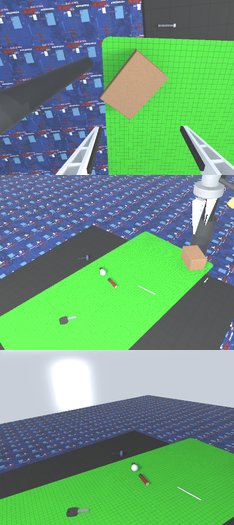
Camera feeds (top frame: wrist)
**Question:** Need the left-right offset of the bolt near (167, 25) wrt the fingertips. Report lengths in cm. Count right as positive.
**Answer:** +4.8

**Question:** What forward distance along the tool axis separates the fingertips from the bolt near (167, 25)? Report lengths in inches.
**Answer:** 5.7

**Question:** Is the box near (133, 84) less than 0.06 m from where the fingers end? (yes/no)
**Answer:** no

